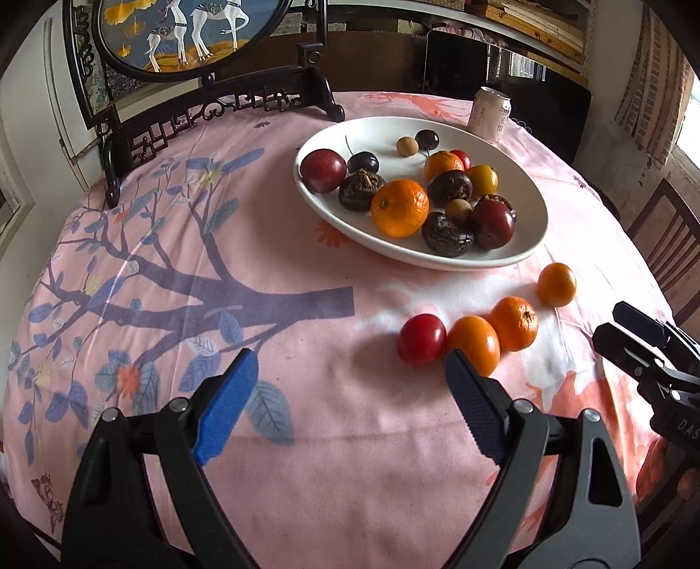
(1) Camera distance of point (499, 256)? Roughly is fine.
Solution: approx. 19 cm
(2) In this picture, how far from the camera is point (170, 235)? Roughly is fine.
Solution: approx. 22 cm
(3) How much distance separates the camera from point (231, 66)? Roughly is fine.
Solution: approx. 76 cm
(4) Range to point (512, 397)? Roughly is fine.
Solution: approx. 14 cm
